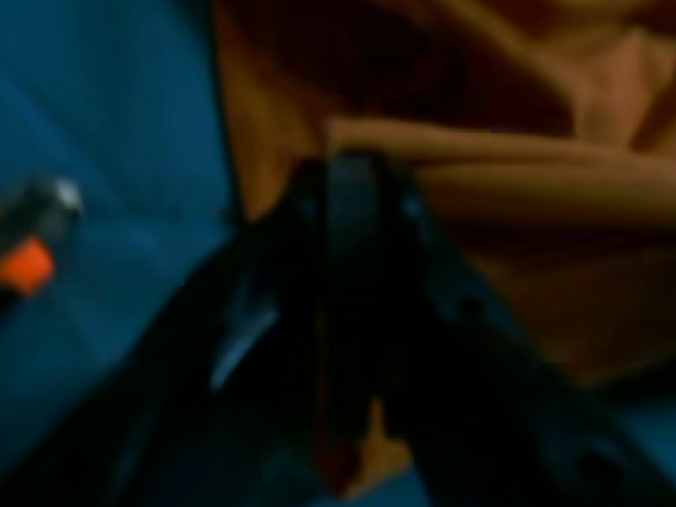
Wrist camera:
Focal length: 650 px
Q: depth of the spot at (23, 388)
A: about 0.179 meters
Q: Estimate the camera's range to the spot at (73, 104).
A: about 0.201 meters
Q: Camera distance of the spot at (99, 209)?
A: about 0.196 meters
